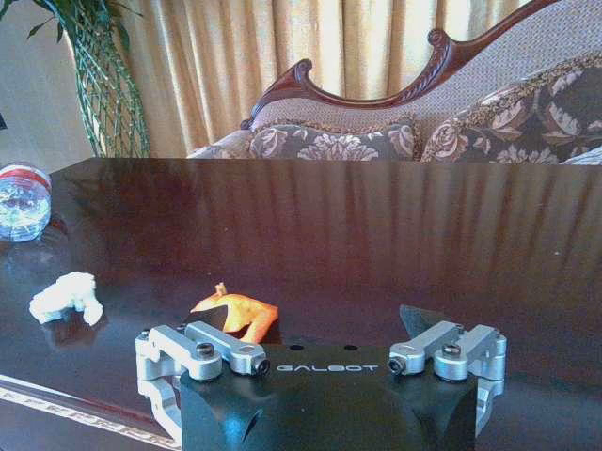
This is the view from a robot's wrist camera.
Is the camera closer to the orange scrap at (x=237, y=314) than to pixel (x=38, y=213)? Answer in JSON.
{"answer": true}
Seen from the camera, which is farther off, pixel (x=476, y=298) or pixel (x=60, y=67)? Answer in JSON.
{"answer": "pixel (x=60, y=67)"}
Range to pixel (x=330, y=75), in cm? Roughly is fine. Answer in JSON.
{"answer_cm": 208}
